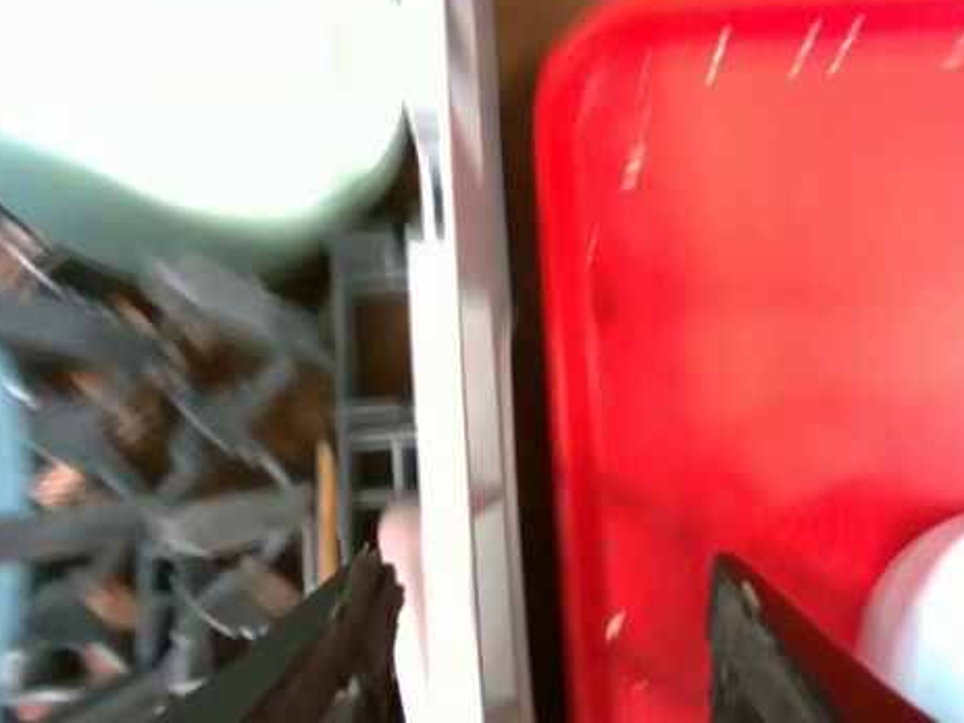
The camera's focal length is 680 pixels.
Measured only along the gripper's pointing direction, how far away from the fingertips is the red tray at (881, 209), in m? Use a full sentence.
Measured along the approach axis, the fingertips are short of the red tray at (881, 209) by 0.168m.
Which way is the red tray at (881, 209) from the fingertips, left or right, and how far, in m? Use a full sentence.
The left/right gap between the gripper fingers and the red tray at (881, 209) measures 0.118m right.
